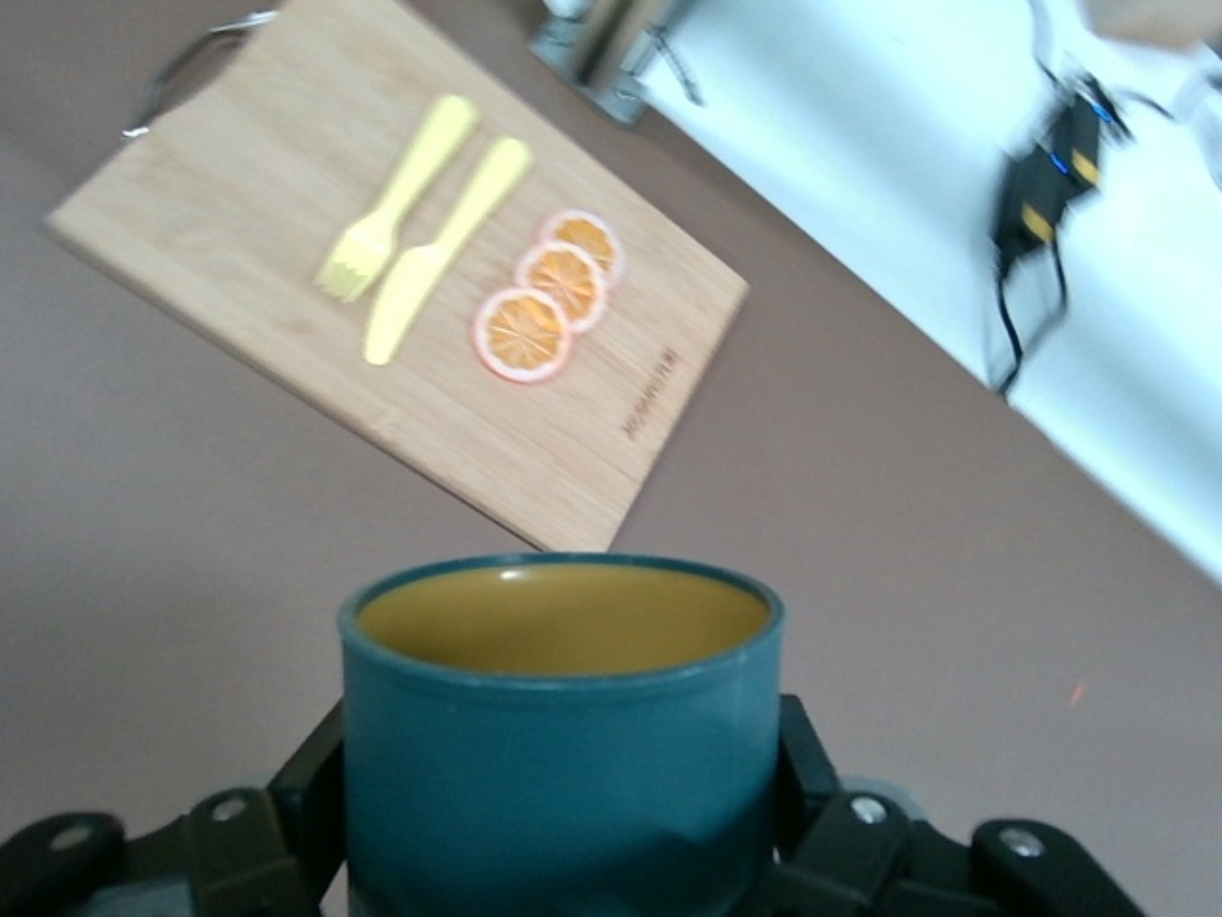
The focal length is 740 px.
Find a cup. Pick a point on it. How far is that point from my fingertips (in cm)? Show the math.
Where the fingertips would meet: at (570, 746), depth ≈ 16.4 cm
Cup: at (562, 726), depth ≈ 9.6 cm
Forward = object depth - fingertip depth = 9.6 - 16.4 = -6.8 cm
Right of the fingertips ≈ 0.3 cm
Down from the fingertips ≈ -2.8 cm
Straight-line distance = √(forward² + right² + down²) = √((-6.8)² + 0.3² + (-2.8)²) = 7.4 cm
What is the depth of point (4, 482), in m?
0.337
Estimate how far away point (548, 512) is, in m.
0.426
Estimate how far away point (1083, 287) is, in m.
0.716
